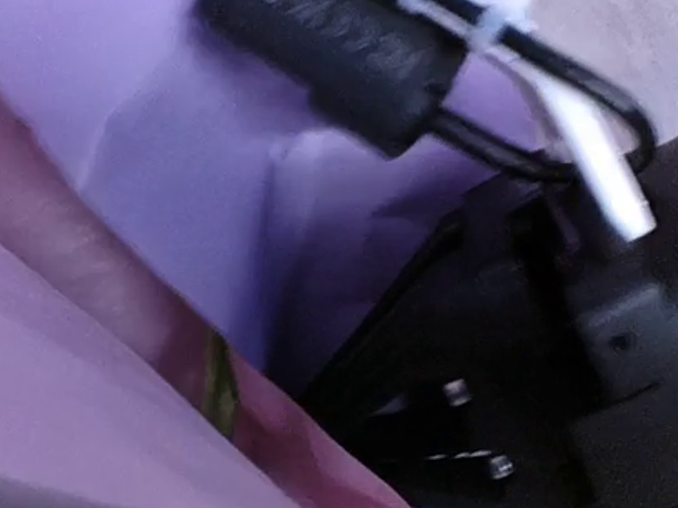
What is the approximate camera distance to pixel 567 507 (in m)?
0.11

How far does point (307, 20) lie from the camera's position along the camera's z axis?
10.8 cm

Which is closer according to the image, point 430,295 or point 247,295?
point 430,295

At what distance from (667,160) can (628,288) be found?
4.1 centimetres

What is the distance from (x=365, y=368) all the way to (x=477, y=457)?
0.107 feet

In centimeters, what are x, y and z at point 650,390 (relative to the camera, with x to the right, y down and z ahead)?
(5.1, 2.2, 8.5)

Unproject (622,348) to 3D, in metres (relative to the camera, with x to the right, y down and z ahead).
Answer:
(0.046, 0.015, 0.086)

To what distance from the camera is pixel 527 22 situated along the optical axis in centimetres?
9.4

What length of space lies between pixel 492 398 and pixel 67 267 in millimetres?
123

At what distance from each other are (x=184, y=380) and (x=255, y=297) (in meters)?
0.03

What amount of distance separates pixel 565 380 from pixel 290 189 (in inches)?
3.87

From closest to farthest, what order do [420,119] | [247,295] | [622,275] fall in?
[622,275]
[420,119]
[247,295]

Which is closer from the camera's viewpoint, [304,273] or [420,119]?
[420,119]

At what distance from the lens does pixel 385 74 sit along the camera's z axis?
0.11 meters

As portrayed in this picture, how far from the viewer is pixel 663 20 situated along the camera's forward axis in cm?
25.4

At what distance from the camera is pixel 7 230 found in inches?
6.23

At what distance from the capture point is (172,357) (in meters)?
0.16

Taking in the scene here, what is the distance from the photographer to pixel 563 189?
10.9 centimetres

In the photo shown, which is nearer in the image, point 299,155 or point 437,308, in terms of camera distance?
point 437,308

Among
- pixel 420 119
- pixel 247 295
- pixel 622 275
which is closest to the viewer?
pixel 622 275

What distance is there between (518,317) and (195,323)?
9.8 cm

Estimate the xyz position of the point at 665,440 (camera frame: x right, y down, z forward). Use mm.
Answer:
(56, 31, 87)

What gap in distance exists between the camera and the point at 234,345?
15.7 cm
